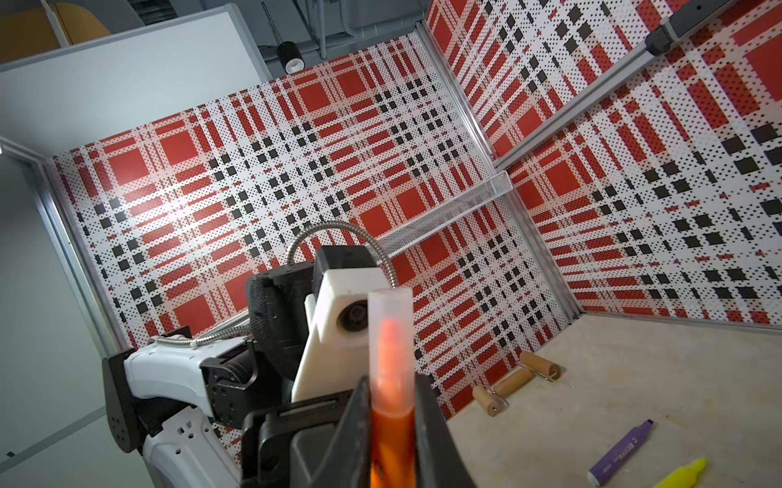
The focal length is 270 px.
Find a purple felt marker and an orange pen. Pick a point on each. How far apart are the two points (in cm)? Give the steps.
Purple felt marker: at (639, 431), depth ≈ 37.4 cm
Orange pen: at (392, 363), depth ≈ 8.1 cm
Offset in the image plane ≈ 39.7 cm
Depth offset = 37.4 − 8.1 = 29.3 cm
Straight-line distance = √(offset in the image plane² + depth offset²) = √(39.7² + 29.3²) = 49.3 cm
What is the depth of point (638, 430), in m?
0.374
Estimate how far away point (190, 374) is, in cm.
29.2
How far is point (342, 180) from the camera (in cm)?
73.8
